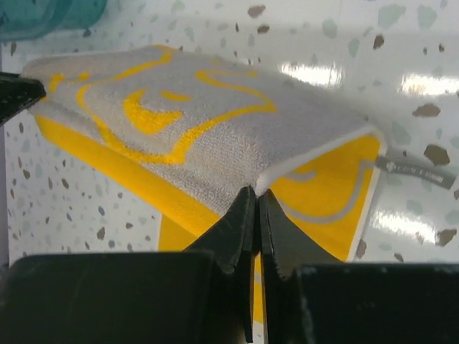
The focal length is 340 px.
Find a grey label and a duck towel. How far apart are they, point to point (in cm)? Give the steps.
Grey label: pixel (437, 176), depth ~ 28.4 cm
Duck towel: pixel (186, 128), depth ~ 17.9 cm
Gap across the image ~ 19.1 cm
Depth gap = 28.4 - 17.9 = 10.5 cm
Straight-line distance = sqrt(gap across the image**2 + depth gap**2) = sqrt(19.1**2 + 10.5**2) = 21.8 cm
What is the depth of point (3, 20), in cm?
57.0
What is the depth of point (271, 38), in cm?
34.0
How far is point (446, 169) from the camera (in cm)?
28.0
